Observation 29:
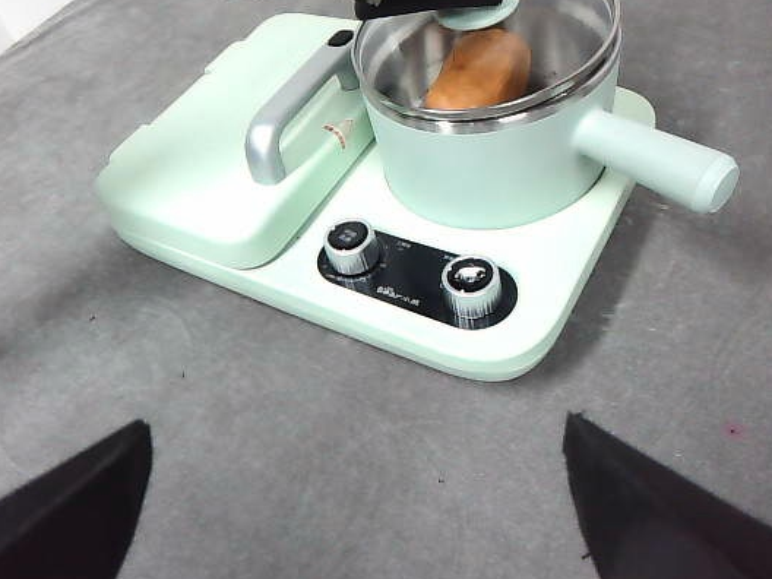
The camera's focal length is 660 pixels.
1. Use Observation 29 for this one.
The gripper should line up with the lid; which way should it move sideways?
right
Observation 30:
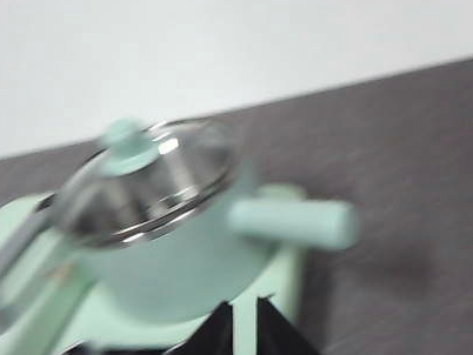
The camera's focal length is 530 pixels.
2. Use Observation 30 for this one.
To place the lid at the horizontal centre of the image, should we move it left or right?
right
